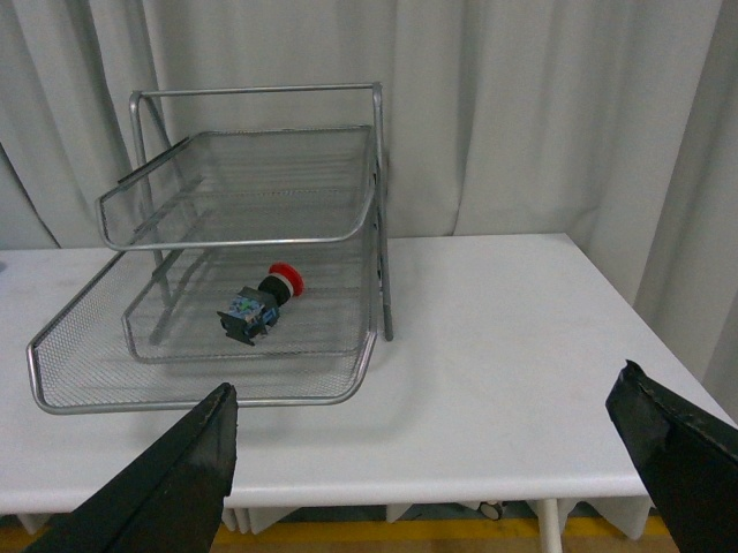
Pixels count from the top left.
Question: Find the distance between the button @ (258,304) and the camera. (in millimetres) A rough figure will do. Reply in plain English.
Answer: As far as I can tell, the button @ (258,304) is 416 mm from the camera.

Question: Find the distance between the spot at pixel (203,27) and the camera. (in millimetres) A rough figure will do. Reply in plain English.
Answer: As far as I can tell, the spot at pixel (203,27) is 578 mm from the camera.

Question: Find the distance between the spot at pixel (36,311) and the camera. (in millimetres) A rough figure will do. Reply in plain English.
Answer: As far as I can tell, the spot at pixel (36,311) is 611 mm from the camera.

Question: Find the distance between the spot at pixel (393,158) and the camera. (in millimetres) A rough figure will do. Reply in plain English.
Answer: As far as I can tell, the spot at pixel (393,158) is 680 mm from the camera.

Question: Find the distance between the spot at pixel (140,159) and the camera. (in millimetres) A rough figure will do. Reply in plain English.
Answer: As far as I can tell, the spot at pixel (140,159) is 549 mm from the camera.

Question: Find the distance between the spot at pixel (457,93) and the camera. (in millimetres) A rough figure will do. Reply in plain English.
Answer: As far as I can tell, the spot at pixel (457,93) is 635 mm from the camera.

Question: If I'm looking through this camera, how far away is the spot at pixel (522,98)? (in millimetres) A rough figure will do. Reply in plain English.
Answer: The spot at pixel (522,98) appears at a camera distance of 639 mm.

Question: I'd like the distance from the camera to the spot at pixel (268,447). (in millimetres) A rough figure will do. Reply in plain English.
Answer: From the lens, the spot at pixel (268,447) is about 413 mm away.

